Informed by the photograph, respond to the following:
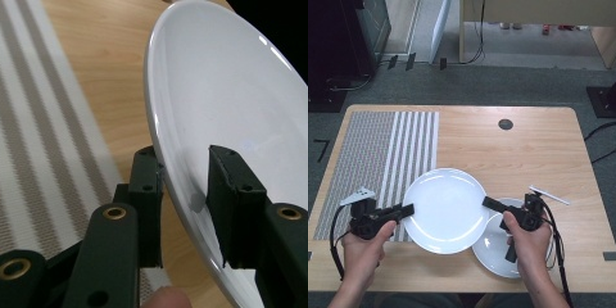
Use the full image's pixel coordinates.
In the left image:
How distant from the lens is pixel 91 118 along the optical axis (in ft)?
0.763

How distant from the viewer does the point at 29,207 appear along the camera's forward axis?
168 millimetres

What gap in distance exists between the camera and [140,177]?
3.21 inches

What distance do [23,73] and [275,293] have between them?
0.734 ft

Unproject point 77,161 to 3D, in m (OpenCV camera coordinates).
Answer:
(-0.055, 0.005, 0.204)

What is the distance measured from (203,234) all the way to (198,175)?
0.036 metres

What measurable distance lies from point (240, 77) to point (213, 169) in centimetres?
13.6

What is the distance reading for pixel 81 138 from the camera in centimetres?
21.6

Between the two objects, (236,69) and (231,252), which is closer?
(231,252)

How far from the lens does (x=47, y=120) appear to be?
20.8cm

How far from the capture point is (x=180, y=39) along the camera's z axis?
17.2 cm

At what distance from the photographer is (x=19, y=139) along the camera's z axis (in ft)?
0.618

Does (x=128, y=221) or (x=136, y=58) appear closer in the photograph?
(x=128, y=221)

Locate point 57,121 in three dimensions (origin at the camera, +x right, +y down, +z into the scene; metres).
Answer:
(-0.073, -0.025, 0.212)

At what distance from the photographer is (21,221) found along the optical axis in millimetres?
161

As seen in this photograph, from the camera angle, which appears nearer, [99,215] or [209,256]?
[99,215]

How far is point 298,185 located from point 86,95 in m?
0.186
